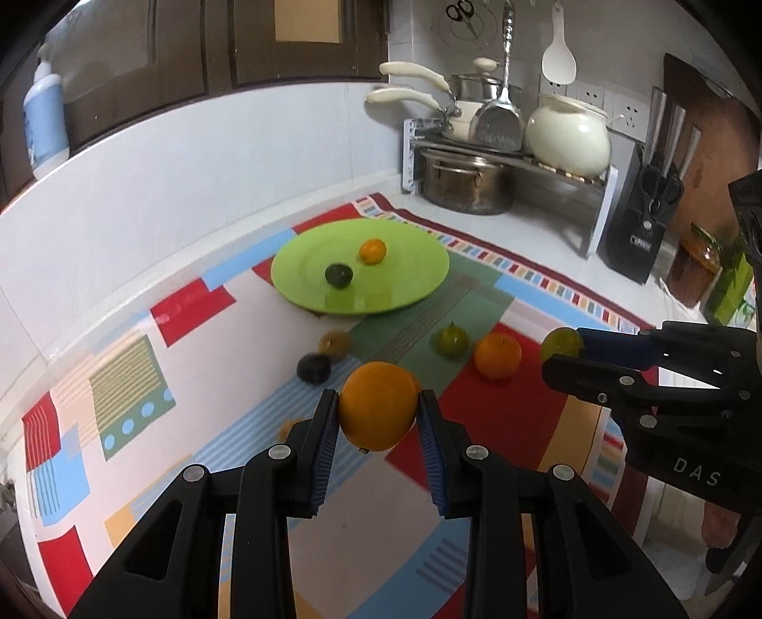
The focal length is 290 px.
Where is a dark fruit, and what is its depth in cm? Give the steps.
Position in the image: (313, 368)
Endpoints: (296, 369), (330, 369)
Span in the image = 330 - 296 = 34 px
Actual span: about 2.8 cm
Distance = focal length * actual span / span in the image = 290 * 2.8 / 34 = 23.9 cm
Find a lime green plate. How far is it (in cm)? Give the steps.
Position in the image: (414, 267)
Endpoints: (271, 272), (448, 260)
Span in the image = sqrt((448 - 271)^2 + (272 - 260)^2) = 177 px
Actual span: about 21.8 cm
Distance = focal length * actual span / span in the image = 290 * 21.8 / 177 = 35.7 cm
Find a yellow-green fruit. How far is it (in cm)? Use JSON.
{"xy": [562, 340], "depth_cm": 13.3}
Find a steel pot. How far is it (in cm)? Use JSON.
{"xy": [464, 183], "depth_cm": 47.1}
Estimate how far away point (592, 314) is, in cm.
30.4
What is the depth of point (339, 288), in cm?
33.1
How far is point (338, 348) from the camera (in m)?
0.25
